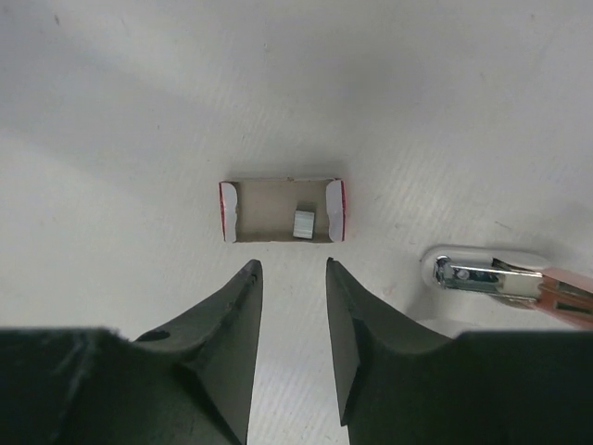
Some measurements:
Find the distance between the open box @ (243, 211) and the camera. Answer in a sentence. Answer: By my estimate, the open box @ (243, 211) is 226 millimeters from the camera.
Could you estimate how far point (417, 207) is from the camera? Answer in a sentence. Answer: The estimated depth of point (417, 207) from the camera is 215 millimeters.
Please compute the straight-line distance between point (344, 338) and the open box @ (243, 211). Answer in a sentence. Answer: Measured point to point, point (344, 338) and the open box @ (243, 211) are 146 millimeters apart.
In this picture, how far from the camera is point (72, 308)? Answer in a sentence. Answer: In this image, the depth of point (72, 308) is roughly 268 millimeters.
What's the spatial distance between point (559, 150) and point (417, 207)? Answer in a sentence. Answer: A string stretched from point (559, 150) to point (417, 207) would measure 81 millimeters.
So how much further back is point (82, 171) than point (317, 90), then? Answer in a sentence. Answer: Along the optical axis, point (82, 171) is offset behind point (317, 90) by 33 millimeters.
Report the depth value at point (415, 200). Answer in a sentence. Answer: From the viewpoint of this photo, point (415, 200) is 214 millimeters away.
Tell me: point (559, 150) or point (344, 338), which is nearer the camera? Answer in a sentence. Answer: Between point (559, 150) and point (344, 338), the lens is nearest to point (344, 338).
